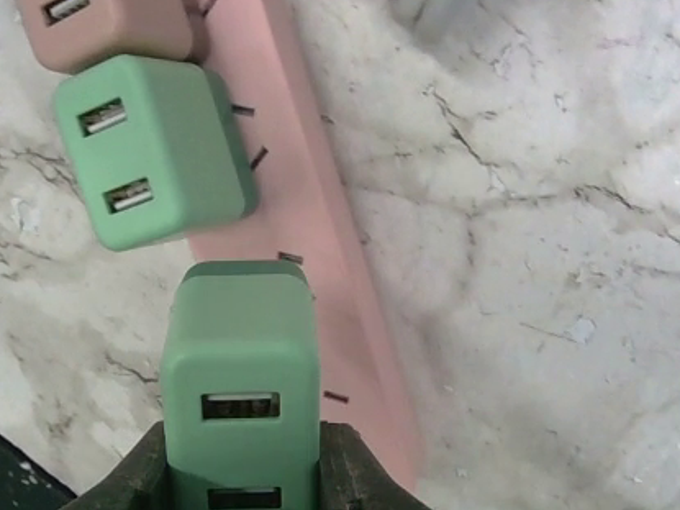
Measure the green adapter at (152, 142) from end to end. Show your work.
Physical size ≈ 3.9 cm
Endpoints: (127, 56), (180, 234)
Apparent size = √((180 - 127)² + (234 - 56)²) = 186 px
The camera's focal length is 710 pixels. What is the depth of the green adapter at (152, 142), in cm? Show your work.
Depth = focal length × physical size / apparent size = 710 × 3.9 / 186 = 14.9 cm
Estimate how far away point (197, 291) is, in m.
0.130
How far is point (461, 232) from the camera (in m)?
0.209
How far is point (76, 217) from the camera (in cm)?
25.1
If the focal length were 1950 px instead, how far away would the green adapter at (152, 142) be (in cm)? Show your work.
Depth = focal length × physical size / apparent size = 1950 × 3.9 / 186 = 40.9 cm
